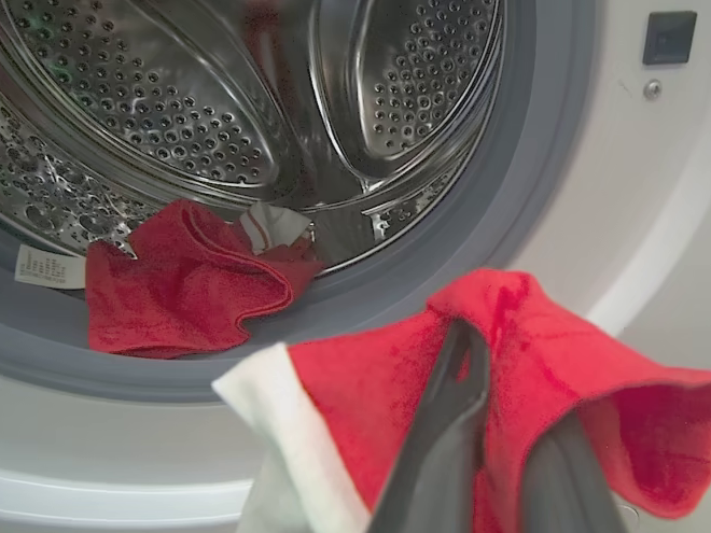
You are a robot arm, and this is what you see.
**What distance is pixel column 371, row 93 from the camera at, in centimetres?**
approximately 55.8 centimetres

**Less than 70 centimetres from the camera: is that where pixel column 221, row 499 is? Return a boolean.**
true

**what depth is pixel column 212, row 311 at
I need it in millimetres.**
approximately 309 millimetres

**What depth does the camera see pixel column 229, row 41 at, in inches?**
approximately 20.9 inches

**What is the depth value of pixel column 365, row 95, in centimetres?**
approximately 55.8 centimetres

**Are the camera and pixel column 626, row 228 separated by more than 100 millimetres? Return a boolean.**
true

